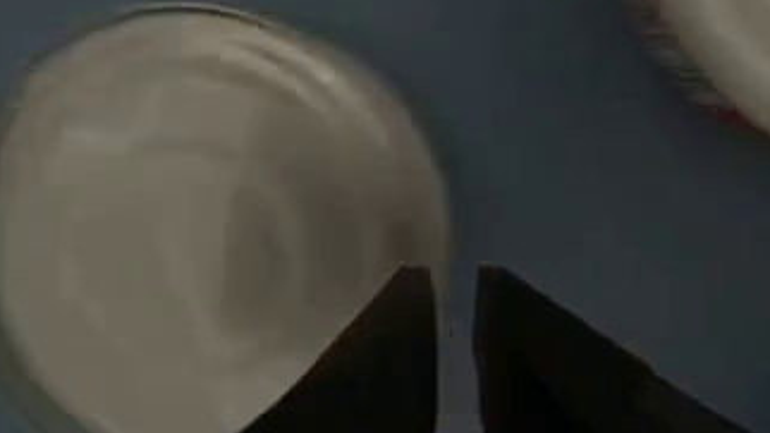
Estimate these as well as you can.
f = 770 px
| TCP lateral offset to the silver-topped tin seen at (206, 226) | 39mm to the left |
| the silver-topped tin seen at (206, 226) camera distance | 130mm |
